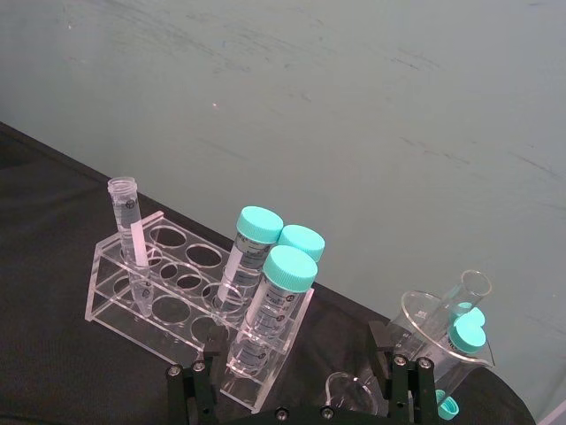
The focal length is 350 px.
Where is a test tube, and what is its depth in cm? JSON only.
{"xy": [258, 225], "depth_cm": 24.5}
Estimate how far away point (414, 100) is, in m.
0.635
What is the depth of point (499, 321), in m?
0.727
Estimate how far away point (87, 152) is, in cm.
89.4
